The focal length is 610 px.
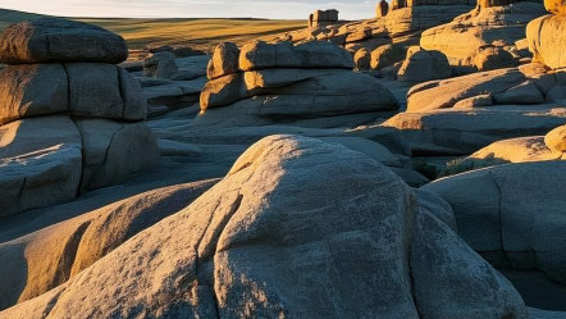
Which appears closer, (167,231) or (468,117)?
(167,231)

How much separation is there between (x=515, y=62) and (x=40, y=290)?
24860 millimetres

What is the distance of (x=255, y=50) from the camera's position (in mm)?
24985

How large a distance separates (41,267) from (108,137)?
7.28 meters

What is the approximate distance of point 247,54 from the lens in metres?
25.1

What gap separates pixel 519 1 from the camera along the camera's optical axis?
1615 inches

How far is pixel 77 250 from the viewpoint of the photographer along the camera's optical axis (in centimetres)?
750

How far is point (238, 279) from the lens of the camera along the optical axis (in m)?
4.07

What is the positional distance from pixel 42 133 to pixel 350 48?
3381 cm

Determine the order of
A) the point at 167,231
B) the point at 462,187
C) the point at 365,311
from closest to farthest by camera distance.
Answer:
the point at 365,311, the point at 167,231, the point at 462,187

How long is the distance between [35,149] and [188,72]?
2862 cm

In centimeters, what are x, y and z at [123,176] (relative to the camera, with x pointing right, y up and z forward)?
(-357, -35, 1450)

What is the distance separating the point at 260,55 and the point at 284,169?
805 inches

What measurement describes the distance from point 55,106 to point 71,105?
33 centimetres

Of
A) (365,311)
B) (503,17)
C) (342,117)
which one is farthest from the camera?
(503,17)

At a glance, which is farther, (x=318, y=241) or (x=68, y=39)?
(x=68, y=39)

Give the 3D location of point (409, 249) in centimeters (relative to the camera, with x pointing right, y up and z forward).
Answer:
(100, -71, 484)

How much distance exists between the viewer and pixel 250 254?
4.25 m

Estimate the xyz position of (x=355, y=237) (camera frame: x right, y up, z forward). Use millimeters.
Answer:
(522, -556, 4423)

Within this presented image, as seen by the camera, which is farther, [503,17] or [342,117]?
[503,17]

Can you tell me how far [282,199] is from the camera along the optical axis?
452 centimetres

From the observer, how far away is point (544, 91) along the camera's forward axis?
19.6 meters

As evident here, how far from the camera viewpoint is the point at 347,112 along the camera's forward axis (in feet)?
82.1
